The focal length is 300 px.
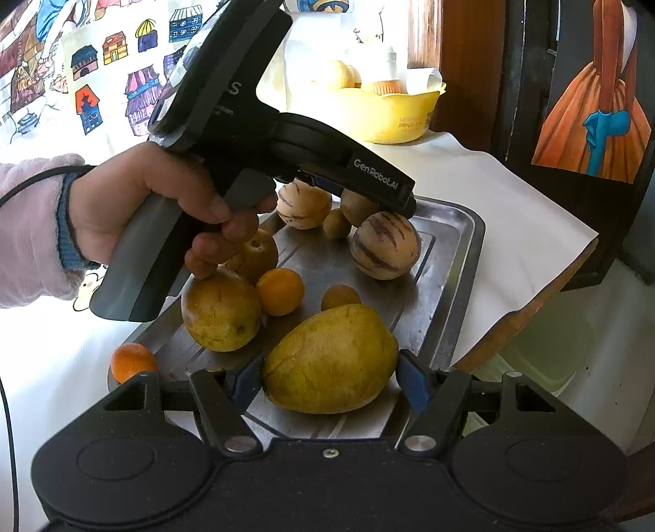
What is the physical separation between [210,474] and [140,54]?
514mm

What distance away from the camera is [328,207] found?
0.885 feet

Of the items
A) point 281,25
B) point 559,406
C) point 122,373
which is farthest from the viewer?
point 122,373

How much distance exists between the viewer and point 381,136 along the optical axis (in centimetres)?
41.9

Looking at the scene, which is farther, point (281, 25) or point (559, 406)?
point (281, 25)

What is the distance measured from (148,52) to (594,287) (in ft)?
5.468

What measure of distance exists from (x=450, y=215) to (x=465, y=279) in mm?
97

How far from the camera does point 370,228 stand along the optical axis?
8.10 inches

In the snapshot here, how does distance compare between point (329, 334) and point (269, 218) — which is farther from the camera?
point (269, 218)

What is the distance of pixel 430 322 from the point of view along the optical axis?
198 millimetres

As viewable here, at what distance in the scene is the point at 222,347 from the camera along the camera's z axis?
0.175 m

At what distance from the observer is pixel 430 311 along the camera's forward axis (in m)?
0.206

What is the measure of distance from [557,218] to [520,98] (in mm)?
412

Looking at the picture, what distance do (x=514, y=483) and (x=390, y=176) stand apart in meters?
0.142

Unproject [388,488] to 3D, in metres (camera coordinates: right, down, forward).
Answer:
(0.010, 0.036, 0.044)

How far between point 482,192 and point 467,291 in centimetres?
21.1

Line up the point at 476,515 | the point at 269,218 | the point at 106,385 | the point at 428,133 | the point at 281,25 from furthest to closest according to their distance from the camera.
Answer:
1. the point at 428,133
2. the point at 269,218
3. the point at 106,385
4. the point at 281,25
5. the point at 476,515

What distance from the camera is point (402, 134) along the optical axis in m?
0.413

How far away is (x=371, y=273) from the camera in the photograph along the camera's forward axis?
216mm

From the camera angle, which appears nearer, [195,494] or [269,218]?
[195,494]

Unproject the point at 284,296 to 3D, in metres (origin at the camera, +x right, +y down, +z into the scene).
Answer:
(-0.031, 0.009, 0.200)

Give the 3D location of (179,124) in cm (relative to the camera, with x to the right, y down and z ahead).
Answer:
(-6.1, -6.3, 10.0)

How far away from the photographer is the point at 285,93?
18.16 inches
